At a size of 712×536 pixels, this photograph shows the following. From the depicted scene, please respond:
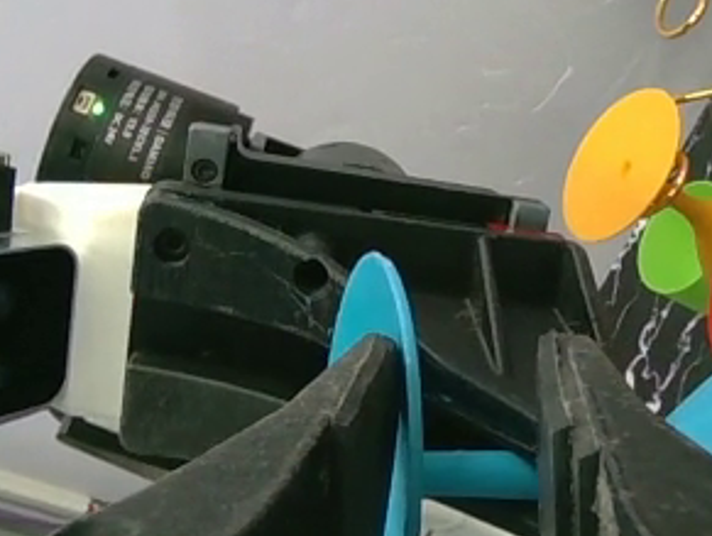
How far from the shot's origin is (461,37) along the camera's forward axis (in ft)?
2.897

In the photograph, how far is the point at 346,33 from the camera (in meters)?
0.856

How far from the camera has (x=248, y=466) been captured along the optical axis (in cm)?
9.2

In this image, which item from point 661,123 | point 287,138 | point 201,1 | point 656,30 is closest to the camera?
point 661,123

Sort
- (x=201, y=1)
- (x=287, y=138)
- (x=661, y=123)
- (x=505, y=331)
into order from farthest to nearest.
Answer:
(x=287, y=138) > (x=201, y=1) > (x=661, y=123) > (x=505, y=331)

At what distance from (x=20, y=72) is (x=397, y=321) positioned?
71.6 centimetres

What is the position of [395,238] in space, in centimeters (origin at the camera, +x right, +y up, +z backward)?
(1.0, 0.7, -22.1)

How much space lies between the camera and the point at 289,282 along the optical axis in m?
0.208

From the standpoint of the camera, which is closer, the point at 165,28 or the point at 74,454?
the point at 165,28

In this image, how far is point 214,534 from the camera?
0.072m

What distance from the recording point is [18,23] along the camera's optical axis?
31.16 inches

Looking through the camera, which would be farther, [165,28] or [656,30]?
[656,30]

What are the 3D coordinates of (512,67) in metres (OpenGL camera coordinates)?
(0.150, 0.191, -0.904)

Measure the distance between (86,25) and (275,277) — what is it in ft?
2.146

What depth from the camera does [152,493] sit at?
86 mm

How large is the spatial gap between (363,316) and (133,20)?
0.691m

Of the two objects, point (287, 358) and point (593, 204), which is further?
point (593, 204)

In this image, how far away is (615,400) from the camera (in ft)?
0.345

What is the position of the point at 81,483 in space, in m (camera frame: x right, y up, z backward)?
(-0.243, -0.195, -0.931)

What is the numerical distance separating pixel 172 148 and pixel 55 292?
6.9cm

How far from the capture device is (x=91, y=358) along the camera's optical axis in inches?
9.58

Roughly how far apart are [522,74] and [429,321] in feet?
2.456

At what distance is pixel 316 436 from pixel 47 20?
765mm
